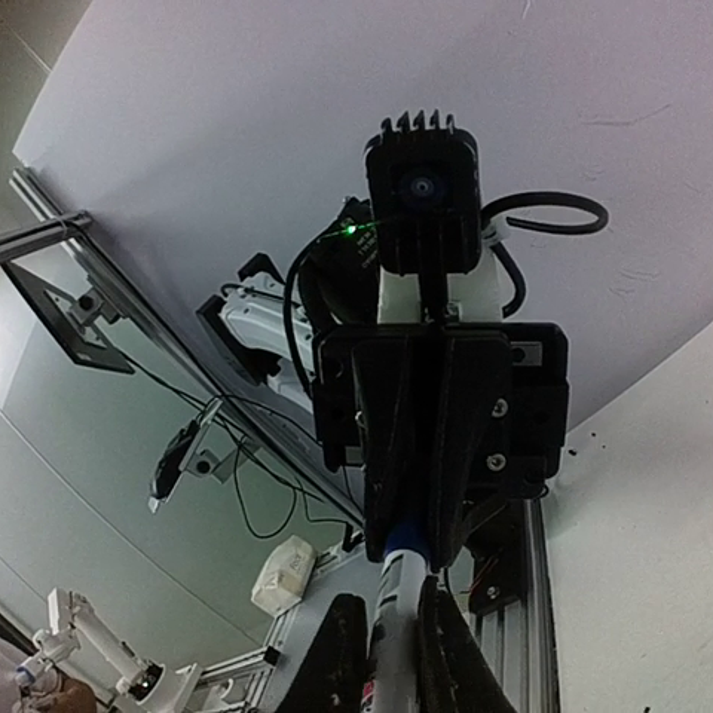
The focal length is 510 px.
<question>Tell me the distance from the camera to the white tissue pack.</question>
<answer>Its depth is about 866 mm.</answer>
